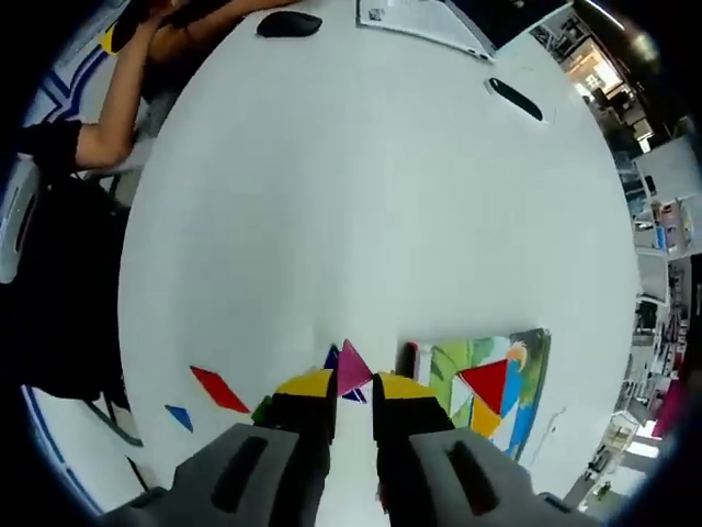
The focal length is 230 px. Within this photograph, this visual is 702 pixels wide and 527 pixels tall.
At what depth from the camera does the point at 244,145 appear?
0.176 meters

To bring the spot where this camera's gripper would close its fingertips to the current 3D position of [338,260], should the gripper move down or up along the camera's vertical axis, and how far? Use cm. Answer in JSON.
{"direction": "up", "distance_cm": 5.9}

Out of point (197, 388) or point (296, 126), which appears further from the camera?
point (296, 126)

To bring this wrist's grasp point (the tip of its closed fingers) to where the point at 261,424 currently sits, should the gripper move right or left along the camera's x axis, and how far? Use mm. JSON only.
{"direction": "left", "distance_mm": 42}

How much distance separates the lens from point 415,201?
0.627ft

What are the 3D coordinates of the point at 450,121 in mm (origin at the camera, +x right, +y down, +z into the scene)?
(110, -163, 210)

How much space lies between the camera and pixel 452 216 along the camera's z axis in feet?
0.639

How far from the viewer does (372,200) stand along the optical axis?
186mm

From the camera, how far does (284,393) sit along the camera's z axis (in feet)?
0.260

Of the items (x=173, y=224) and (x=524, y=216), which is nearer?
(x=173, y=224)

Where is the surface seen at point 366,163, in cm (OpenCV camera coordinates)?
(1.2, -8.9, 18.9)

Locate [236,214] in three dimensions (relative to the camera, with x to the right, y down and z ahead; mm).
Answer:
(-96, -41, 169)

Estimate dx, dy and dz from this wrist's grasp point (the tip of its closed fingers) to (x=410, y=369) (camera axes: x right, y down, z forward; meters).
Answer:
(0.036, 0.032, 0.048)

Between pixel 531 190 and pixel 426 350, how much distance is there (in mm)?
242

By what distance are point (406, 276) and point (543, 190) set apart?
24.8cm

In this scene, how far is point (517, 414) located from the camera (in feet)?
0.531

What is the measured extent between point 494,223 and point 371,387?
0.193m

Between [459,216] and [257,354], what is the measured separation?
0.210 m

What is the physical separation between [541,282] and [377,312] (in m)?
0.205

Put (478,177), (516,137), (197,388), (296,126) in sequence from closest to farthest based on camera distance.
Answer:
(197,388), (296,126), (478,177), (516,137)

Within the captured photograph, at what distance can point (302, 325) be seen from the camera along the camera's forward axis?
0.168 metres

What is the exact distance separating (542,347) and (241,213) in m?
0.321

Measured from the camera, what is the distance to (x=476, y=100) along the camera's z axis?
225mm

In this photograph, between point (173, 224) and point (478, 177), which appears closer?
point (173, 224)

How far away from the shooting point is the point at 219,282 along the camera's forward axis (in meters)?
0.162

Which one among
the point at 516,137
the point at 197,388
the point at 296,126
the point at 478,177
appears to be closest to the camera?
the point at 197,388

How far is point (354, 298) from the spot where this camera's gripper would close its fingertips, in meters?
0.058
